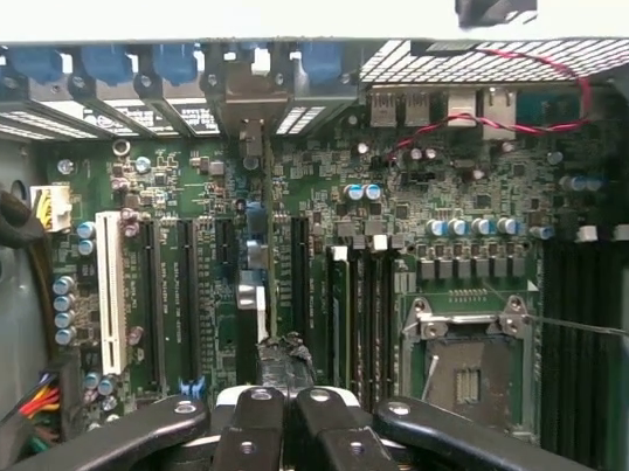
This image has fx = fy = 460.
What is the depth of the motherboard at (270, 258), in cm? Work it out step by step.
Actual size ≈ 27.4 cm
Edge pixels: (54, 251), (542, 268)
Size in the image = √((542 - 54)² + (268 - 251)²) = 488 px
Depth = focal length × actual size / size in the image = 460 × 27.4 / 488 = 25.8 cm
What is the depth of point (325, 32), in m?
0.101
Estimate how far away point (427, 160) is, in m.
0.253
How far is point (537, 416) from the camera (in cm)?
26.5
